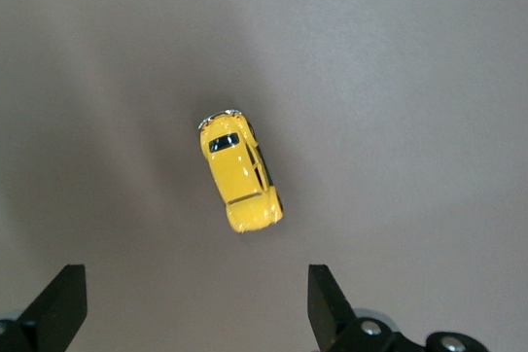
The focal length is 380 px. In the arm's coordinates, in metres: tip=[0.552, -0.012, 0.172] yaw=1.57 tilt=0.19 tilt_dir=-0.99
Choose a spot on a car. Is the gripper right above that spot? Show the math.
Car: at (230, 149)
Going straight down, the gripper lands at: (238, 171)
Offset right in the picture ≈ -0.006 m
Offset up in the picture ≈ 0.017 m
Picture right, in the arm's axes = (cos(yaw), sin(yaw)) = (cos(1.57), sin(1.57)) = (0.001, 1.000)
Picture up, in the arm's axes = (-sin(yaw), cos(yaw)) = (-1.000, 0.001)
Move = offset right · picture right + offset up · picture up = -0.006 · (0.001, 1.000) + 0.017 · (-1.000, 0.001) = (-0.017, -0.006) m
Goal = tip + move = (0.552, -0.012) + (-0.017, -0.006) = (0.535, -0.018) m
Distance to move = √((-0.017)² + (-0.006)²) = 0.018 m
Lined up (within 0.02 m)? 0.018 < 0.02, so yes
